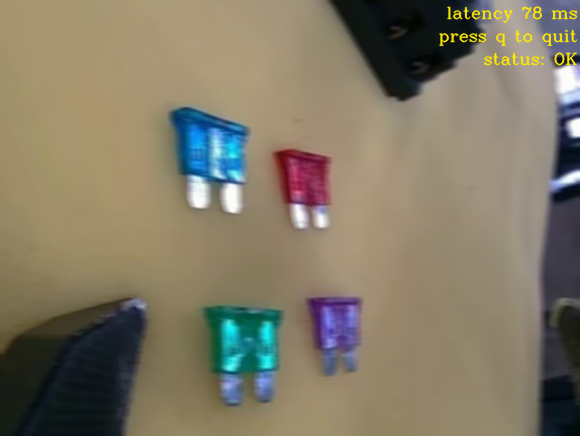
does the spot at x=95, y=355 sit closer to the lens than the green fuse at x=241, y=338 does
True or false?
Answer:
True
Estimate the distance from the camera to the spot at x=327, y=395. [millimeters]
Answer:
139 millimetres
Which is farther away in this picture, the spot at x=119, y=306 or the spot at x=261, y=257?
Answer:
The spot at x=261, y=257
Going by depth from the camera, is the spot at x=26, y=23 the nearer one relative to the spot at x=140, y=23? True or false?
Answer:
True
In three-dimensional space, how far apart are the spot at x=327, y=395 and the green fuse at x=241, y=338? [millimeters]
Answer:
34 millimetres
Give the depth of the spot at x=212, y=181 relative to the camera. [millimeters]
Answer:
128 millimetres
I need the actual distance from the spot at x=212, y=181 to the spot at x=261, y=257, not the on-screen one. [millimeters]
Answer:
20 millimetres
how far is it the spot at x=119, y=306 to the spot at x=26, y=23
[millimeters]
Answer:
49 millimetres
